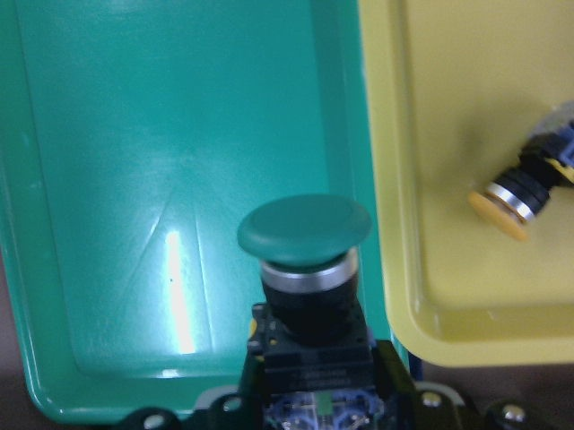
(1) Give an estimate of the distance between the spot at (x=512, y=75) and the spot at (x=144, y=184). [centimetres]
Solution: Approximately 23.4cm.
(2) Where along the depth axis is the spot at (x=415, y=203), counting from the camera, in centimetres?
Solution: Approximately 25.3cm.
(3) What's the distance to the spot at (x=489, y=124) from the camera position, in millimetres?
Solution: Approximately 243mm.
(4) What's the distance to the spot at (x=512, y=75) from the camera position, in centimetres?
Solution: Approximately 23.8cm.
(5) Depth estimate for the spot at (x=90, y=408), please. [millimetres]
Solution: Approximately 282mm.
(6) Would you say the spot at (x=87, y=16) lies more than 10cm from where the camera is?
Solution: Yes.
